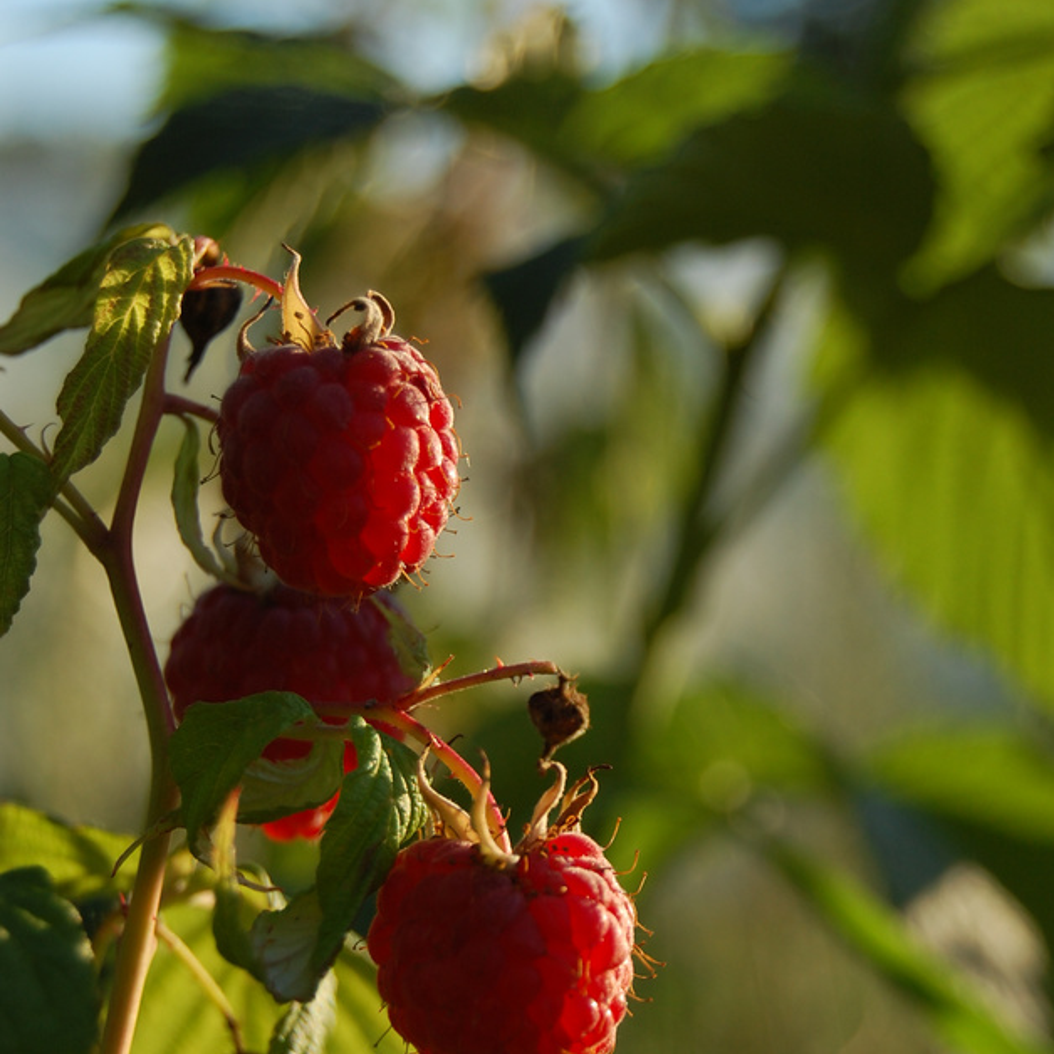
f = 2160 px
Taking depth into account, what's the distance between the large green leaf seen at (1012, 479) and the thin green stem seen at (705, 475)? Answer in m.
Around 0.050 m, point to point.
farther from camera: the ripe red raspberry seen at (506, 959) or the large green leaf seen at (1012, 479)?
The more distant is the large green leaf.
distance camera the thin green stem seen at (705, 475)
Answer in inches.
I'd say 11.0 in.
